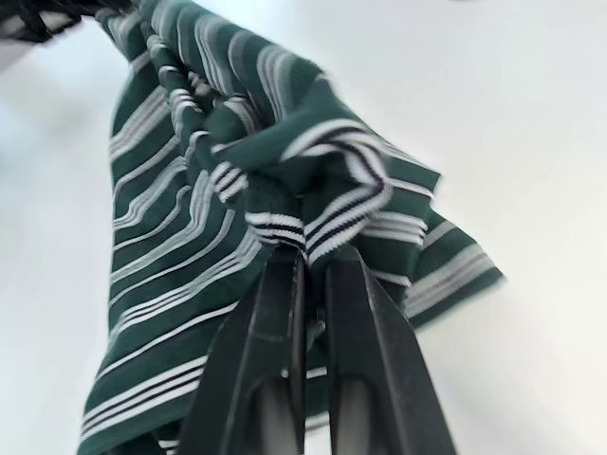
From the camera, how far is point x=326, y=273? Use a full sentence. The camera is separated from point x=326, y=273 by 6.8 cm.
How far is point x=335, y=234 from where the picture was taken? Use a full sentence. The camera sees point x=335, y=234 at a depth of 7.2 cm.
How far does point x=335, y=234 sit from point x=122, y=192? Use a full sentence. Point x=122, y=192 and point x=335, y=234 are 19.8 cm apart.
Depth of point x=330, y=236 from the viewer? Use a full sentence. From where the picture was taken, point x=330, y=236 is about 7.3 cm away.
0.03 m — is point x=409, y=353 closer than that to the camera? nope
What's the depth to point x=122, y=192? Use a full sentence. Point x=122, y=192 lies at roughly 20.9 cm from the camera.
